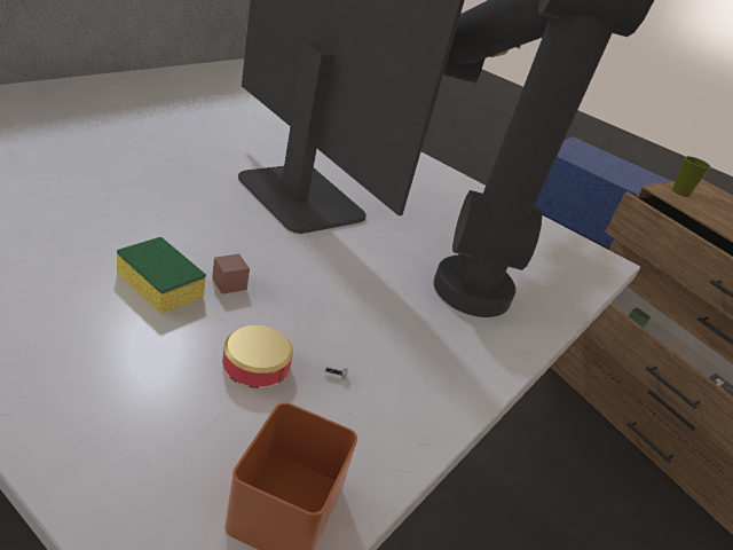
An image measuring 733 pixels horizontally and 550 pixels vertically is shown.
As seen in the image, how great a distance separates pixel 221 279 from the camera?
0.883 m

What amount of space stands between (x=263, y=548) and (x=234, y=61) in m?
1.436

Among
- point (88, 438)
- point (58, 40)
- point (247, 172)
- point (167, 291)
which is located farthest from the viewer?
point (58, 40)

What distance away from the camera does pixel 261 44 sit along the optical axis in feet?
3.823

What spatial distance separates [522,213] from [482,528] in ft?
3.316

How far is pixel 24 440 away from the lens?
63.5cm

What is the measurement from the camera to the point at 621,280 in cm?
118.4

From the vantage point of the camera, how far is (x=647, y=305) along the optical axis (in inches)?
80.53

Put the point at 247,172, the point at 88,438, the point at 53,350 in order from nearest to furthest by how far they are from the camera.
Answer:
the point at 88,438
the point at 53,350
the point at 247,172

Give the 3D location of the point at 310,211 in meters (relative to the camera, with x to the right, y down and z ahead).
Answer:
(-0.100, -0.114, 1.120)

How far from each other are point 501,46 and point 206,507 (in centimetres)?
71.8

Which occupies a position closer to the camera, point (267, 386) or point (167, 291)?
point (267, 386)

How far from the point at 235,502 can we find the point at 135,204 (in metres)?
0.623

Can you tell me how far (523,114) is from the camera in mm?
824

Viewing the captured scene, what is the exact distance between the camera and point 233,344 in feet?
2.507

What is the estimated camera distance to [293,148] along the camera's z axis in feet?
3.613

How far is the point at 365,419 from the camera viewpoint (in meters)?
0.758

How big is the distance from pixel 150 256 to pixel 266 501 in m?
0.436

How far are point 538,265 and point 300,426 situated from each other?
0.666 m

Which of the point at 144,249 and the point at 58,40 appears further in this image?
the point at 58,40

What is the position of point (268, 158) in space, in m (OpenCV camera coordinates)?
(-0.201, -0.238, 1.278)

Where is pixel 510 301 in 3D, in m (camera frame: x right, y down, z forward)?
(0.229, 0.043, 0.993)
